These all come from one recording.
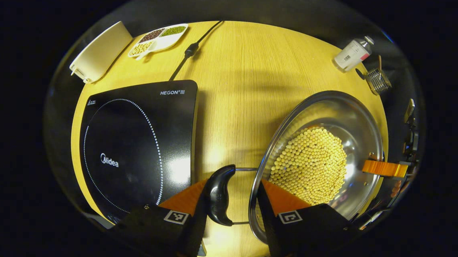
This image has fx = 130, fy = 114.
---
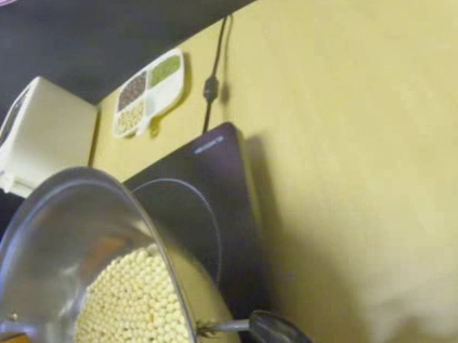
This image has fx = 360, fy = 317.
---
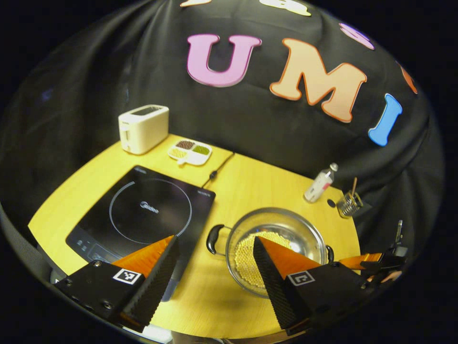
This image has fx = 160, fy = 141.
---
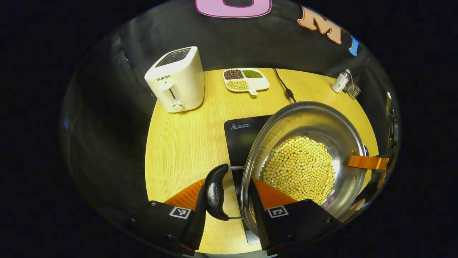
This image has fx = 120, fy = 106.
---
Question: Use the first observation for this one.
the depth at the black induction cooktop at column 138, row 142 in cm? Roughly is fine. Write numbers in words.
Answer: Thirteen centimetres.

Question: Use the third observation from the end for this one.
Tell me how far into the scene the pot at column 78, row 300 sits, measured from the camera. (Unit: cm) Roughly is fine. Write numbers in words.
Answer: Twenty-six centimetres.

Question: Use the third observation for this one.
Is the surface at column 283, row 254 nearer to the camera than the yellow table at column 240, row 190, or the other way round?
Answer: The surface at column 283, row 254.

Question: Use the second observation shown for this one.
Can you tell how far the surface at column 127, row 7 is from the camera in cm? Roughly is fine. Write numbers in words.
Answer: Fifty-two centimetres.

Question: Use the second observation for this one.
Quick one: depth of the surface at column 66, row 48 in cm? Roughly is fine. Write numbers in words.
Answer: Fifty-seven centimetres.

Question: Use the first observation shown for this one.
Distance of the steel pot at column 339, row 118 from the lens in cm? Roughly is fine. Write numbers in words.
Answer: Seventeen centimetres.

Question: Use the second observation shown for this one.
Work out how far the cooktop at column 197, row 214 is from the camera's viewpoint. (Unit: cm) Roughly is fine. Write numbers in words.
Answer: Thirty-two centimetres.

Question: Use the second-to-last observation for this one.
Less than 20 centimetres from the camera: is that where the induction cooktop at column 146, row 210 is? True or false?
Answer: False.

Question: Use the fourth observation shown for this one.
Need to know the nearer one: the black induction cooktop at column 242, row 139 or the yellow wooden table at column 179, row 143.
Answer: The black induction cooktop.

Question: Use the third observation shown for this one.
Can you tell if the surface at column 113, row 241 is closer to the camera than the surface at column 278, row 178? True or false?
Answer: True.

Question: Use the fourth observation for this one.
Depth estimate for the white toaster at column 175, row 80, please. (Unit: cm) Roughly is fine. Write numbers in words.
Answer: Twenty-two centimetres.

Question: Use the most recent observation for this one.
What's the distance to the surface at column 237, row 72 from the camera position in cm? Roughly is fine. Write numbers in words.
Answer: Forty centimetres.

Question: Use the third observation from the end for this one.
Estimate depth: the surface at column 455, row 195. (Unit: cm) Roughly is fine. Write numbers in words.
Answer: Twenty-four centimetres.

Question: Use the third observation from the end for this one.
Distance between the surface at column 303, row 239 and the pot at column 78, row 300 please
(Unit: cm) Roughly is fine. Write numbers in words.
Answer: Twenty-one centimetres.

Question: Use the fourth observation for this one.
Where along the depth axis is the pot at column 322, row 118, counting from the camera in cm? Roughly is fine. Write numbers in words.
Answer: Seventeen centimetres.

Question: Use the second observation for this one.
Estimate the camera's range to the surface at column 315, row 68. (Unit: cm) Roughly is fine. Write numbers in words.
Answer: Forty centimetres.

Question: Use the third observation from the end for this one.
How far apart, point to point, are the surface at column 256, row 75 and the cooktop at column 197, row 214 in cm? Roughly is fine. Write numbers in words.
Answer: Twenty-four centimetres.

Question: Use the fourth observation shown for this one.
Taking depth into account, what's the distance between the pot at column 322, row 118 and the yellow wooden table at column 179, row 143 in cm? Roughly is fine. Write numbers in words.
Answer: Thirty-three centimetres.

